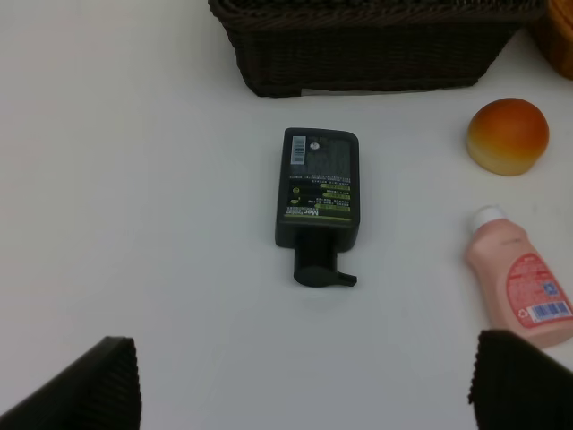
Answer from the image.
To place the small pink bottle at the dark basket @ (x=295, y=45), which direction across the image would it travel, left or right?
left
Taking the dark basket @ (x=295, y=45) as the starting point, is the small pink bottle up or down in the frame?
down
